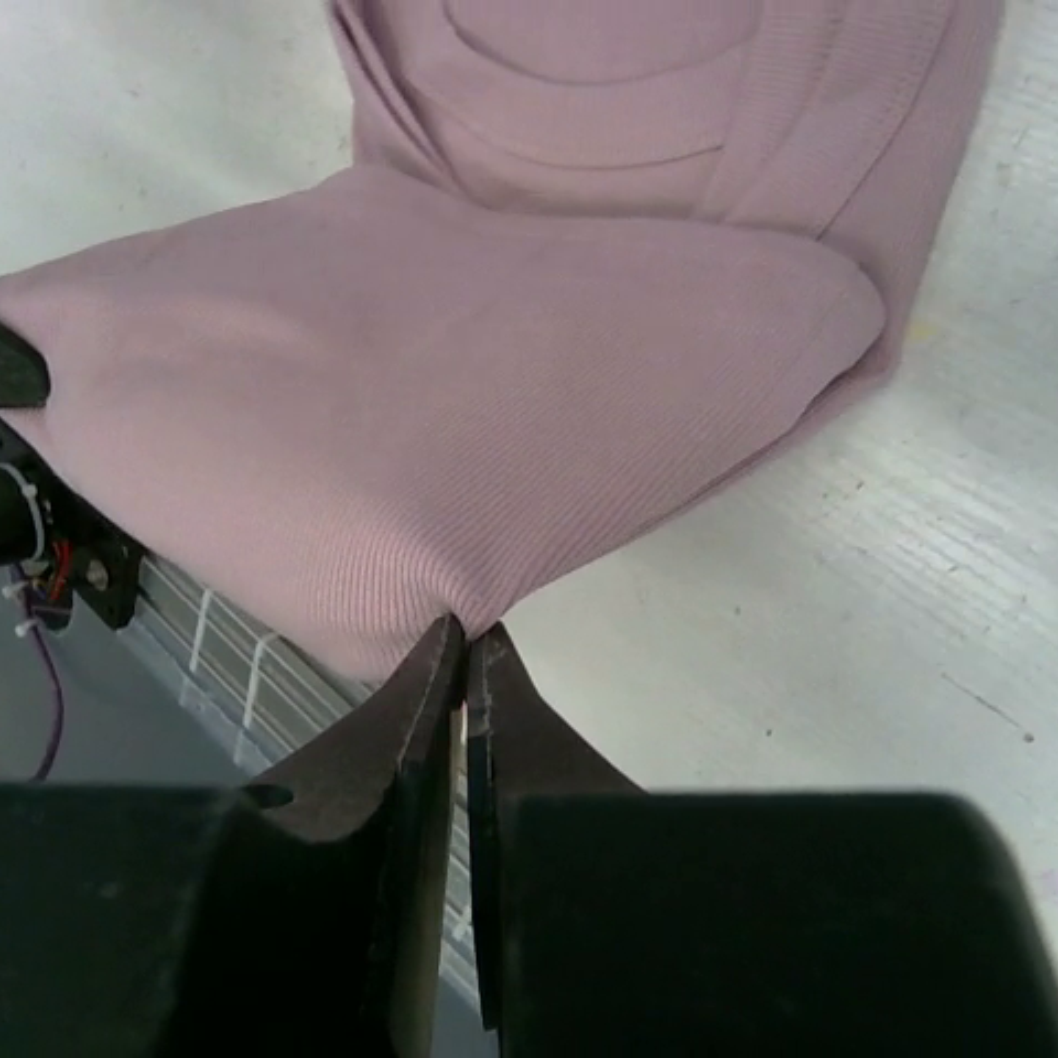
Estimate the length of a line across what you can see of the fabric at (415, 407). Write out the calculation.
True size: about 20.4 cm
Opposite edges: (96, 504), (859, 273)
Size in pixels = sqrt((859 - 96)^2 + (504 - 273)^2) = 797 px
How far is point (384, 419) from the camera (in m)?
0.187
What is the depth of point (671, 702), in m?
0.313
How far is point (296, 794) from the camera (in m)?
0.073
